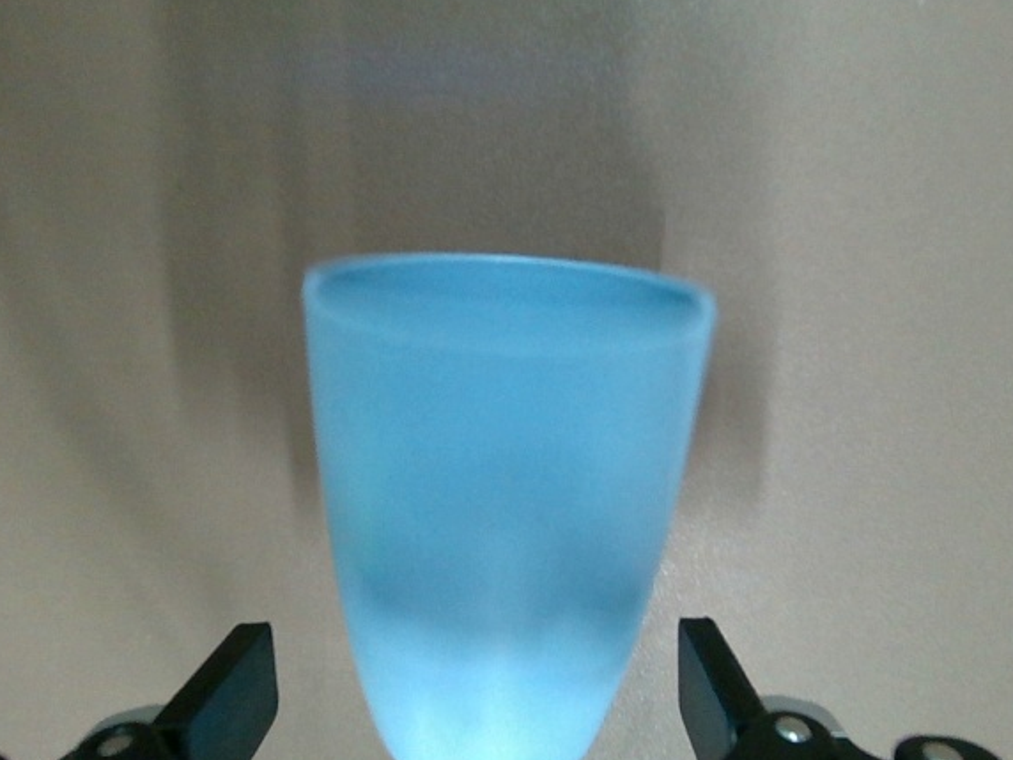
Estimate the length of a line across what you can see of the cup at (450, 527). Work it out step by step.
True size ~ 6.2 cm
Endpoints: (330, 527), (666, 527)
Size in the image = 666 - 330 = 336 px
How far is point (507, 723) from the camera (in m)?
0.122
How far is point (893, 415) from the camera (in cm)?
16.8
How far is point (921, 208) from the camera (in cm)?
15.8
